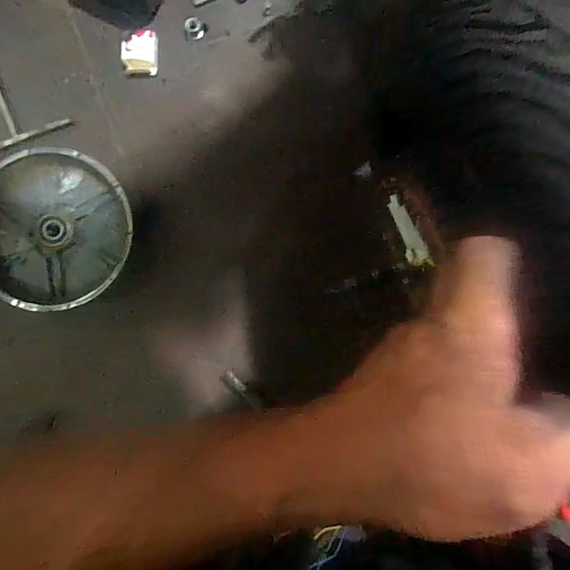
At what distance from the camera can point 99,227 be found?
466 mm

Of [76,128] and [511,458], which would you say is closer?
[511,458]

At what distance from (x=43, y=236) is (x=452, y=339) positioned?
0.536m

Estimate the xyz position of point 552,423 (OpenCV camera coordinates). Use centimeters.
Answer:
(8.6, 4.4, 10.2)

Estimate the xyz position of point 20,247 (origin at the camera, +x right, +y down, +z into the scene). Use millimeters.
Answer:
(-387, -55, 463)

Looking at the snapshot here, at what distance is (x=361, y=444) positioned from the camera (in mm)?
111

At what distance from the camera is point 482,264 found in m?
0.128

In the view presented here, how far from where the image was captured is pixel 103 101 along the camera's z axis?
49.4cm

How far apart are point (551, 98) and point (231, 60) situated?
495mm

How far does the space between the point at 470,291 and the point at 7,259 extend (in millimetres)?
580

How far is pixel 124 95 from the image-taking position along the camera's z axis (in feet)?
1.628

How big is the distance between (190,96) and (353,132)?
0.259 m

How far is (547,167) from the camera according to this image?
5.19 inches

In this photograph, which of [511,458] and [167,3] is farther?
[167,3]

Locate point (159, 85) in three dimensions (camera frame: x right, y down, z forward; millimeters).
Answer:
(-196, -311, 494)

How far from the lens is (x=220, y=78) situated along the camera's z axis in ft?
1.612

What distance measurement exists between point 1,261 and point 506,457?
0.598 metres

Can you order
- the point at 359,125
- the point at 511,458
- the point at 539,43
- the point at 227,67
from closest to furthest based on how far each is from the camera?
the point at 511,458 < the point at 539,43 < the point at 359,125 < the point at 227,67

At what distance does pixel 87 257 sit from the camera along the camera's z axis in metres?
0.464

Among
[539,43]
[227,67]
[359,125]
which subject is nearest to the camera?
[539,43]

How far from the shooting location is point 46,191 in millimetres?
457

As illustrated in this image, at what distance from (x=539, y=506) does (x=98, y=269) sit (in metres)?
0.519
